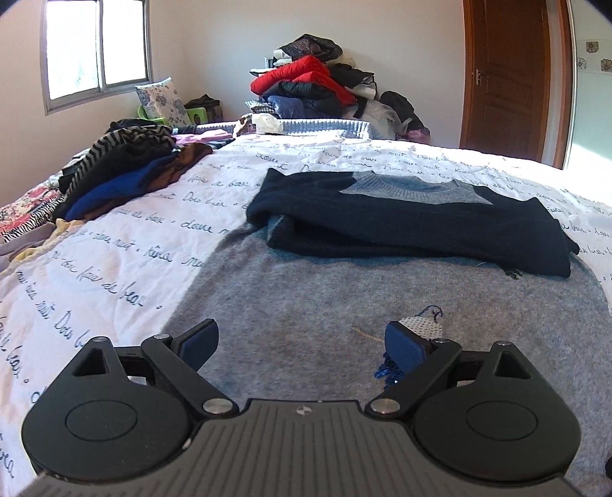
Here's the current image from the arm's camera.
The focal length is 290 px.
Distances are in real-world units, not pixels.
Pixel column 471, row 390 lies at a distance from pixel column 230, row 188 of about 43 centimetres.
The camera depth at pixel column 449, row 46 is 169 centimetres.
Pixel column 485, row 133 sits 200 centimetres from the camera.
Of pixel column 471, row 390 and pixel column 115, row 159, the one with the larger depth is pixel column 115, row 159.
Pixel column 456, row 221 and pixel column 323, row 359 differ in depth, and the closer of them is pixel column 323, row 359.
